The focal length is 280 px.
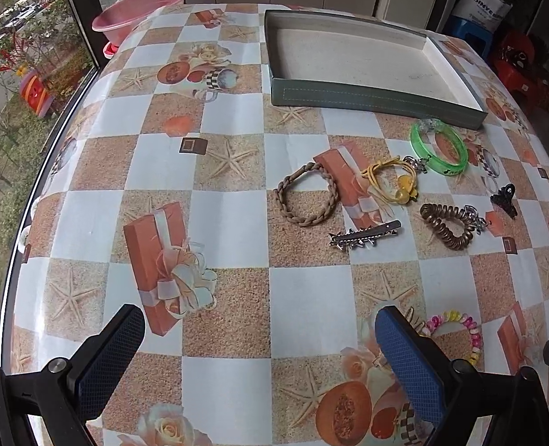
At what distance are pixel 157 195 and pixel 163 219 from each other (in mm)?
23

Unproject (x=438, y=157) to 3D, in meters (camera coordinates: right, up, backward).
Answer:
(0.183, 0.073, -0.261)

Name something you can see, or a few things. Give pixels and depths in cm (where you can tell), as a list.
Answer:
- green bangle [439,148]
- brown coil tie [445,226]
- silver clip [365,233]: 20.9 cm
- yellow hair tie [392,181]
- braided brown bracelet [306,195]
- pink basin [139,14]

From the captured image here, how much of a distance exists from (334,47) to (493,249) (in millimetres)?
337

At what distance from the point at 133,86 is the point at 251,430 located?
368 millimetres

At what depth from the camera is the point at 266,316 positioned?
0.185 m

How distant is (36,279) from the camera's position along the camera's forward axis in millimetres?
169

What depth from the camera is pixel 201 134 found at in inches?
9.82

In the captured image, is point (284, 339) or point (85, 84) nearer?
point (284, 339)

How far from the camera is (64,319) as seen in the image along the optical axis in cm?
15.9

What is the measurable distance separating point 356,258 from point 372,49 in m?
0.338

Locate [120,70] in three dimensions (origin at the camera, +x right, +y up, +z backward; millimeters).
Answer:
(-204, 208, -288)

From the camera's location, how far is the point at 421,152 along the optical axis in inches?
9.84

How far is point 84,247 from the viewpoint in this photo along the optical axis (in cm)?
18.7

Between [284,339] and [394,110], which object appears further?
[394,110]

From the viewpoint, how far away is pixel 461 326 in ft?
0.603

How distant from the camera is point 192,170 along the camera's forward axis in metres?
0.231

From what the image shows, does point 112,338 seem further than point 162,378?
No
